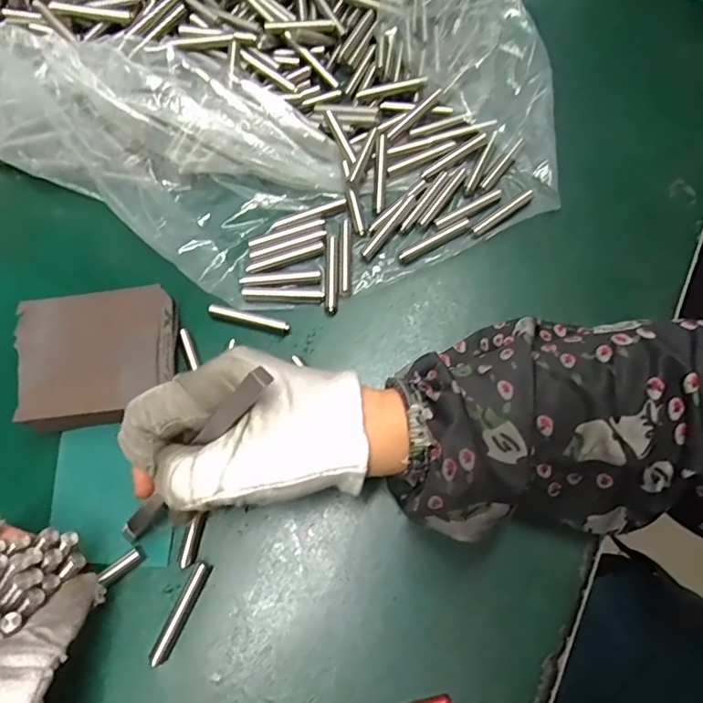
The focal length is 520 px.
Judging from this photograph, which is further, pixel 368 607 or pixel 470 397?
pixel 368 607

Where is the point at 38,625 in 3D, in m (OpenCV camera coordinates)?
(-0.129, 0.113, 0.215)

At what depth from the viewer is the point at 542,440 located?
0.220 m

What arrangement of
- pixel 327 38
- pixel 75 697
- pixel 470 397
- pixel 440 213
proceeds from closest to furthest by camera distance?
pixel 470 397 < pixel 75 697 < pixel 440 213 < pixel 327 38

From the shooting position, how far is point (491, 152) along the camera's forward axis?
32.4 centimetres

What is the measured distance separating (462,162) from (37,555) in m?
0.315

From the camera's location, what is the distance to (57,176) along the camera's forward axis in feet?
1.088

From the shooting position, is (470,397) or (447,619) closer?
(470,397)

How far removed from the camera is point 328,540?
264 millimetres

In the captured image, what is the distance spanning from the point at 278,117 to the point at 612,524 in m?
0.293

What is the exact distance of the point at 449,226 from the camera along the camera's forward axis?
1.039 feet

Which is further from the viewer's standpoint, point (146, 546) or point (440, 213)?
point (440, 213)

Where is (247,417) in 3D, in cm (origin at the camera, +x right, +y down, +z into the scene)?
(-4.1, 2.6, 20.5)

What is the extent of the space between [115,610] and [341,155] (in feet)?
0.939

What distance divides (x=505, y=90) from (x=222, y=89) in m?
0.176

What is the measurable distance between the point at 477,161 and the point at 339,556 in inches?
9.87

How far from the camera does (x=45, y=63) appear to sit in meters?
0.300

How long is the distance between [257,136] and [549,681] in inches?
12.91

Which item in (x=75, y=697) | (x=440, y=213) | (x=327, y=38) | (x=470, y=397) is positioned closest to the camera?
(x=470, y=397)

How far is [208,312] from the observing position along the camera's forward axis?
12.00 inches

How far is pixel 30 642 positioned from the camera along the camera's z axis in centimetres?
20.9

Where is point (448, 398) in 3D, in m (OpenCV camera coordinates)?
(0.040, 0.019, 0.212)

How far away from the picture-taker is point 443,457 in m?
0.203
